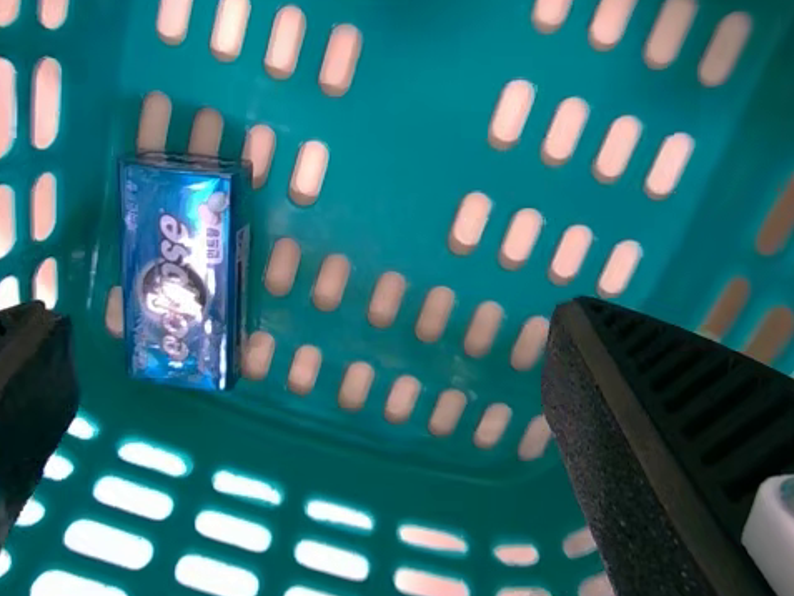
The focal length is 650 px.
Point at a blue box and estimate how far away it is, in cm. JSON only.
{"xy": [185, 242], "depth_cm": 20.4}
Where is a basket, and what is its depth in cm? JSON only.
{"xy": [508, 92], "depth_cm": 20.2}
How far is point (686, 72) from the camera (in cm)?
19.6
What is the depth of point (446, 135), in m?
0.208
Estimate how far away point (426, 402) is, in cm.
24.2
